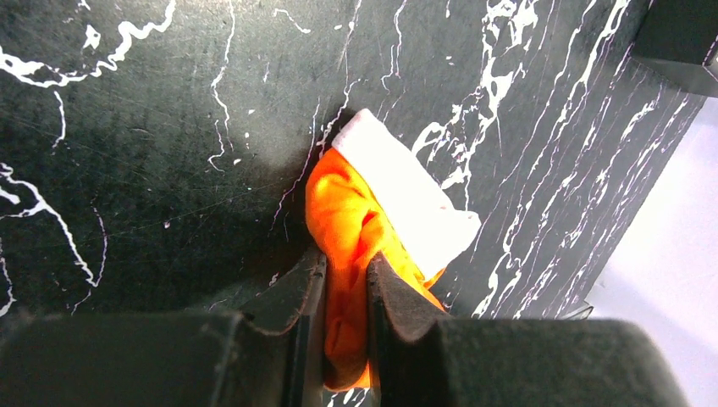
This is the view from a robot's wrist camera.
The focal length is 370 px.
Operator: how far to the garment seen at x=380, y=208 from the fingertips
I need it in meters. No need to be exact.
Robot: About 0.02 meters from the garment seen at x=380, y=208.
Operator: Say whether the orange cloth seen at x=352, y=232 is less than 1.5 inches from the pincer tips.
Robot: yes
